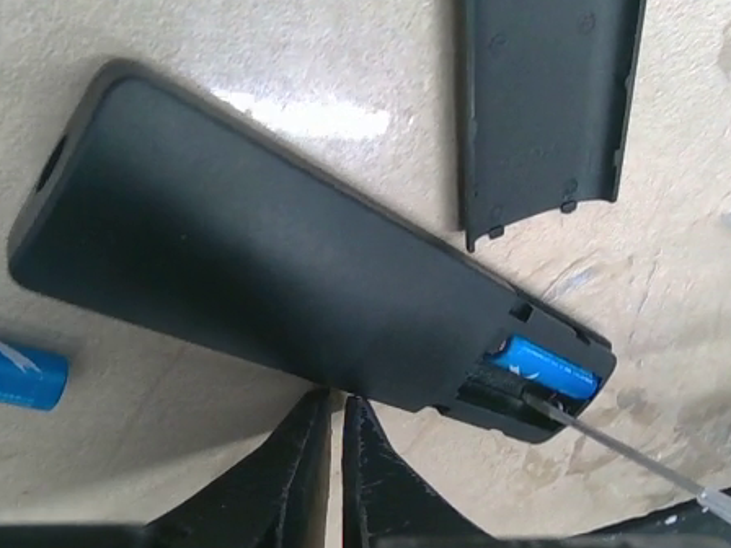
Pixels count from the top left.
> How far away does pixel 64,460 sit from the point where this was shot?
roughly 127 millimetres
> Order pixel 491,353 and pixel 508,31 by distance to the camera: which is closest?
pixel 508,31
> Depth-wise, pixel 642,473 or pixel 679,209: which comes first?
pixel 679,209
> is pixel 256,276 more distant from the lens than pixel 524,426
no
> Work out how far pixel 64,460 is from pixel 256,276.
roughly 58 millimetres
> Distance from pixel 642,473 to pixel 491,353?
roughly 134 millimetres
